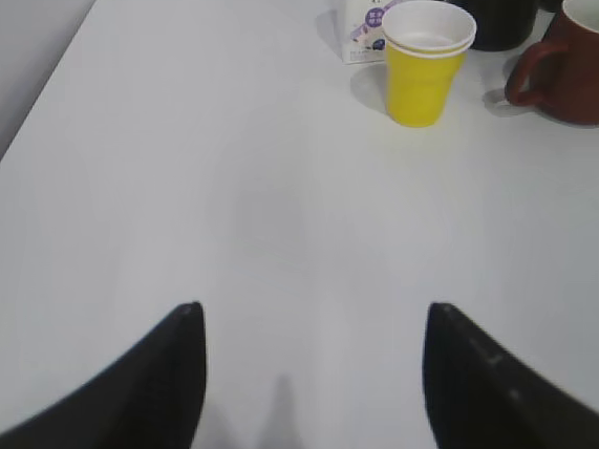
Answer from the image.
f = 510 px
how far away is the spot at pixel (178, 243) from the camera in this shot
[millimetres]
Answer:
366
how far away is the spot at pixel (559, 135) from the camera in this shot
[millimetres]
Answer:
426
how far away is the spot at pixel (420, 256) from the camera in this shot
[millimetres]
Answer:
352
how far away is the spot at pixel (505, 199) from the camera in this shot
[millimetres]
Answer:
382
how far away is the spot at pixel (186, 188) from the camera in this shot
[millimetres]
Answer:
401
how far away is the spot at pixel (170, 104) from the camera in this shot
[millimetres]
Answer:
471
